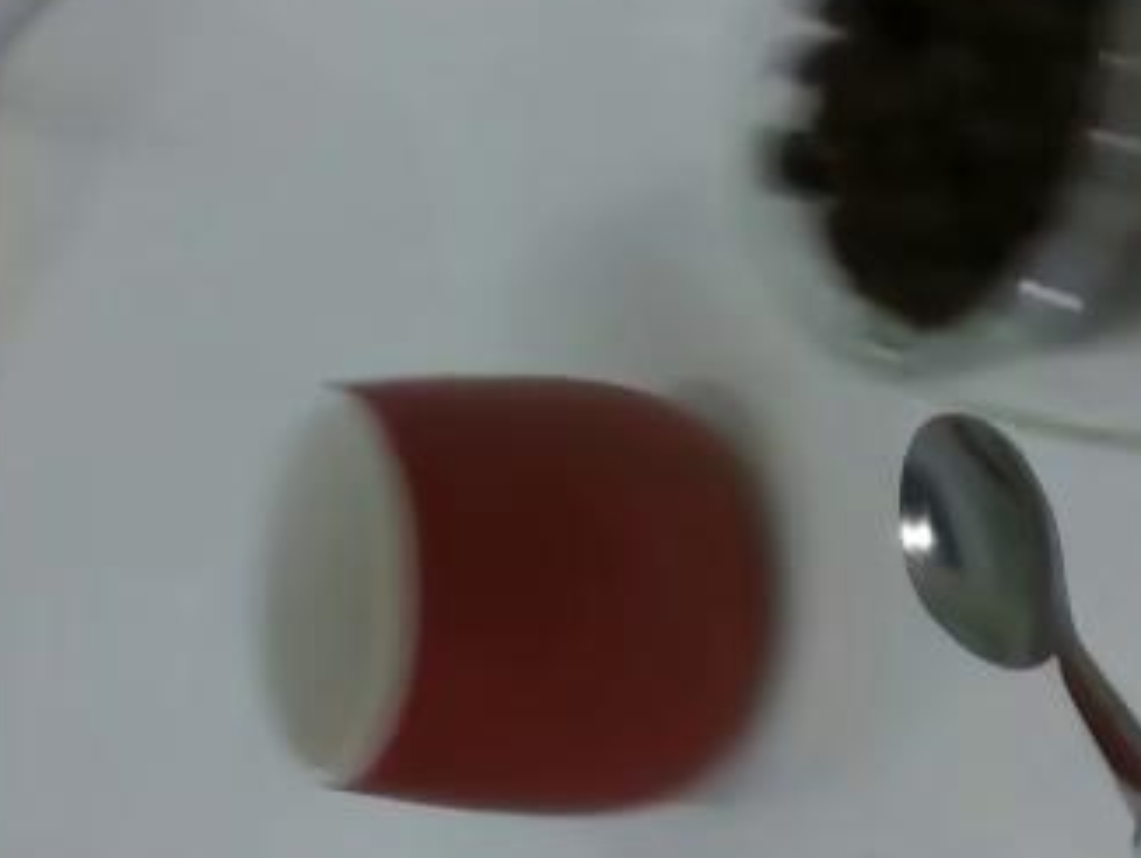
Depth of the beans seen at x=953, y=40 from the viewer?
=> I'd estimate 29.0 centimeters.
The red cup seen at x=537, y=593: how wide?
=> 10.9 centimeters wide.
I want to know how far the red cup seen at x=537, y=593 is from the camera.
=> 40.4 centimeters or so.
